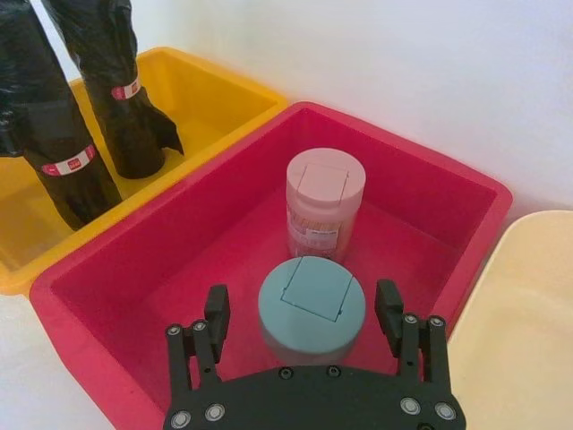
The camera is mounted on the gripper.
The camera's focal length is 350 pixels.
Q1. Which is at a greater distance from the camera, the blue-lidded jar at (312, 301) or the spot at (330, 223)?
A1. the spot at (330, 223)

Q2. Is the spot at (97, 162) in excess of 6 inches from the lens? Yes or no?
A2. yes

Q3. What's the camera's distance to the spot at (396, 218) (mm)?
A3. about 297 millimetres

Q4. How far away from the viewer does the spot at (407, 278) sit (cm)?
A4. about 26.2 centimetres

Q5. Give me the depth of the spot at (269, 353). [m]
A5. about 0.229 metres

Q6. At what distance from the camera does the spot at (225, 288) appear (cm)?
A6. about 16.7 centimetres

